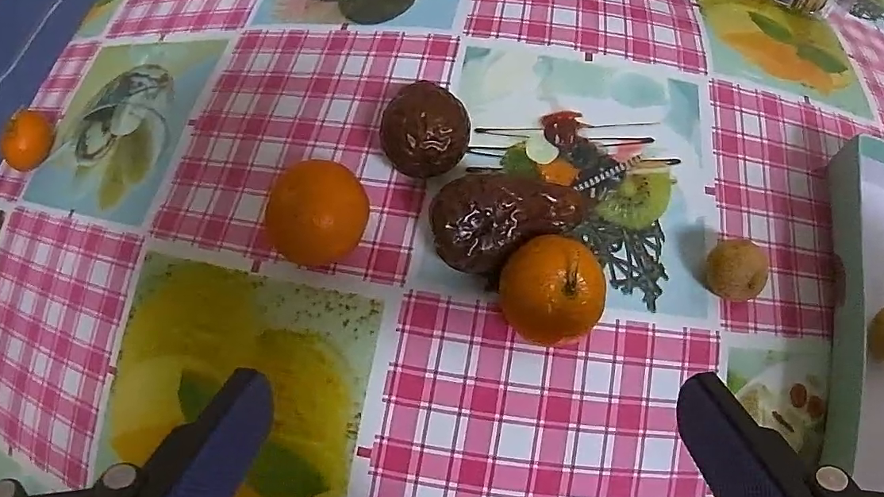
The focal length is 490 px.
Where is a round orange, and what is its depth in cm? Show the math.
Position in the image: (319, 206)
Opposite edges: (316, 159), (316, 265)
Size in pixels = 265 - 159 = 106 px
Physical size ~ 3.7 cm
Distance from the camera = focal length * physical size / size in pixels = 490 * 3.7 / 106 = 17.1 cm
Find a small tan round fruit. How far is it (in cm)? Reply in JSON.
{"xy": [738, 267], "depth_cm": 16.1}
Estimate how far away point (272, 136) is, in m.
0.20
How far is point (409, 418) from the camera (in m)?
0.16
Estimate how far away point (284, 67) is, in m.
0.22
